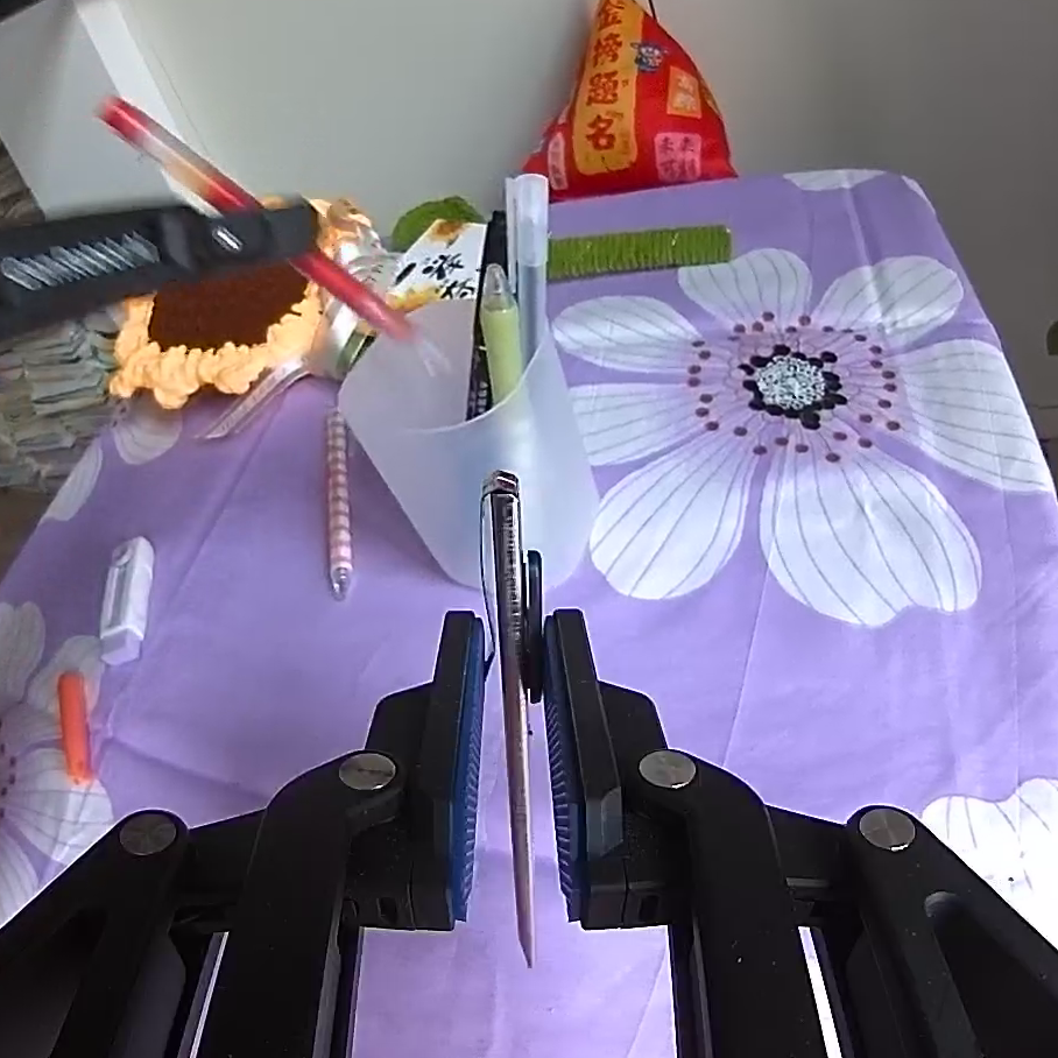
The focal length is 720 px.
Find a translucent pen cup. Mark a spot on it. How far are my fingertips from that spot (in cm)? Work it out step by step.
Where the fingertips would meet: pixel (515, 643), depth ≈ 12.9 cm
Translucent pen cup: pixel (409, 451), depth ≈ 22.6 cm
Ahead = object depth − fingertip depth = 22.6 − 12.9 = 9.7 cm
Right of the fingertips ≈ -3.3 cm
Down from the fingertips ≈ -3.5 cm
Distance = √(ahead² + right² + down²) = √(9.7² + (-3.3)² + (-3.5)²) = 10.8 cm
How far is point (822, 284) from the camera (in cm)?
35.1
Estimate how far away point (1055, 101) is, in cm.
49.3
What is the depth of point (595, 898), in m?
0.067
